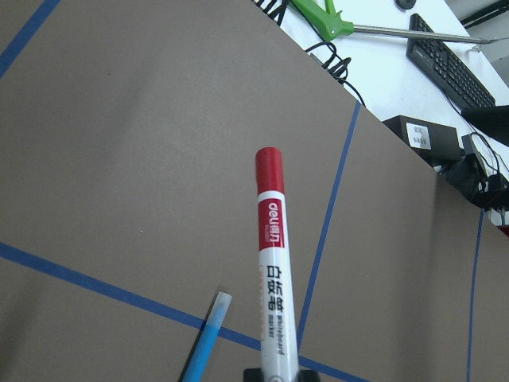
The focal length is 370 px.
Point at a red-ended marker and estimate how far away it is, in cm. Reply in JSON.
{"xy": [280, 358], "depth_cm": 13.8}
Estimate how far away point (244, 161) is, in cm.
40.8
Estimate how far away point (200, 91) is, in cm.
39.9
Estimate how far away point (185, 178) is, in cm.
36.1
